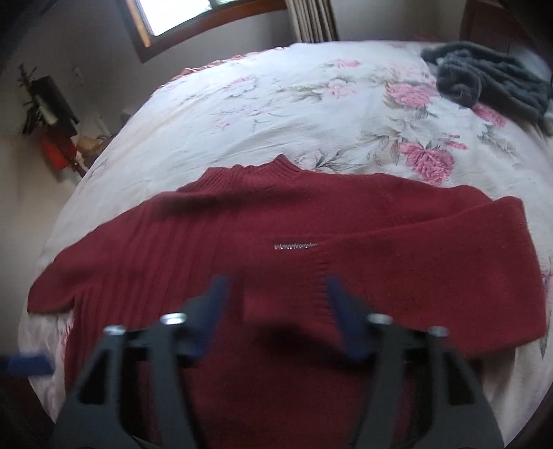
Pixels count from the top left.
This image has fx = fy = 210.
Prompt: How far would I have to move to get from the floral bedspread @ (276, 114) to the spot at pixel (374, 389) in a straight line in meters? Roughly is fine. Write "skip" for anything that's not in the picture.
Response: 0.46 m

Prompt: please estimate depth for the spot at pixel (194, 277)
Give it in meters. Roughly is fine.
Response: 0.20 m

Prompt: Need to know if the red sweater @ (276, 241) is further from the camera than the spot at pixel (428, 254). Write "skip" for anything that's not in the picture.
Response: yes

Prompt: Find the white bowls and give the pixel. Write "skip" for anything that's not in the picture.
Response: skip

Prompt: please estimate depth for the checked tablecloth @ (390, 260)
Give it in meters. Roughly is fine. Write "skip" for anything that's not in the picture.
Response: skip

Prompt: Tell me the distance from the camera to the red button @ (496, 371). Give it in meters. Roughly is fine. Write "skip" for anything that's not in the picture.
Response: skip

